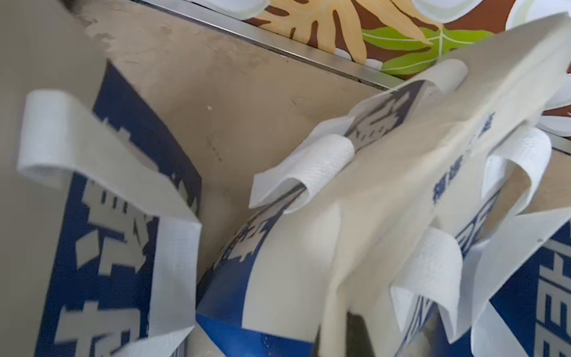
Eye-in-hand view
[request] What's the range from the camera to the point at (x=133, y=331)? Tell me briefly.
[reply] The point at (x=133, y=331) appears at a camera distance of 19.6 centimetres.
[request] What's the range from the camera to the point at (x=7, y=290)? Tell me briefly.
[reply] The point at (x=7, y=290) appears at a camera distance of 12.2 centimetres.
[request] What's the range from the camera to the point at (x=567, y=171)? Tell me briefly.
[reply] The point at (x=567, y=171) appears at a camera distance of 43.7 centimetres.
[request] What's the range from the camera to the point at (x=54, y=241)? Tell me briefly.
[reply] The point at (x=54, y=241) appears at a camera distance of 14.2 centimetres.
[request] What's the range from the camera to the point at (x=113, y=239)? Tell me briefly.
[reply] The point at (x=113, y=239) appears at a camera distance of 18.1 centimetres.
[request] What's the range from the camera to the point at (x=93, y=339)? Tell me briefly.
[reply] The point at (x=93, y=339) appears at a camera distance of 16.4 centimetres.
